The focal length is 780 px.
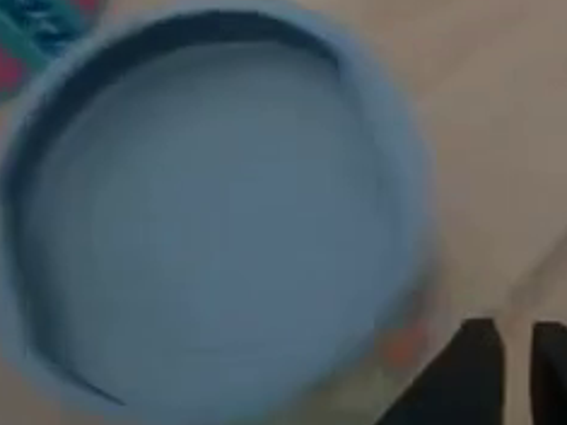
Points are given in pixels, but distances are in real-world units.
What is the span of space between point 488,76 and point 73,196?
9.2 centimetres

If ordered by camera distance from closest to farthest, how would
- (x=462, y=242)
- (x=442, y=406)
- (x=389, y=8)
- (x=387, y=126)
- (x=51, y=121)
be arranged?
(x=442, y=406) → (x=387, y=126) → (x=51, y=121) → (x=462, y=242) → (x=389, y=8)

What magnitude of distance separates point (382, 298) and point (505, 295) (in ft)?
0.180

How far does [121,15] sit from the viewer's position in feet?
0.661

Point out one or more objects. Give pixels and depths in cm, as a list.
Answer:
- can [201, 211]: 12.4 cm

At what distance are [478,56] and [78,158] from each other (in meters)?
0.090

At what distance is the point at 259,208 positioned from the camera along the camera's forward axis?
121 mm

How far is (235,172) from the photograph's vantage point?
124 mm

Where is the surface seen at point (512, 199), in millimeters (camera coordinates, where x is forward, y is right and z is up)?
(161, 49, 3)

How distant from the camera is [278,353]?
0.372 ft

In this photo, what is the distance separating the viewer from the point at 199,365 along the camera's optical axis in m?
0.116

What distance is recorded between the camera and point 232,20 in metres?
0.125

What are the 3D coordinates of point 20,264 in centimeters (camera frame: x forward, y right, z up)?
(12.8, -3.8, -0.8)

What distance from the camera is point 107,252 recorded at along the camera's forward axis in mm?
127

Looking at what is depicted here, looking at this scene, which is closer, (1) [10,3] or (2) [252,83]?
(2) [252,83]

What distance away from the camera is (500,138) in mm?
166

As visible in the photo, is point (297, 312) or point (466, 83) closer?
point (297, 312)

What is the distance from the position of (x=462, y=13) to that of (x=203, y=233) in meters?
0.091
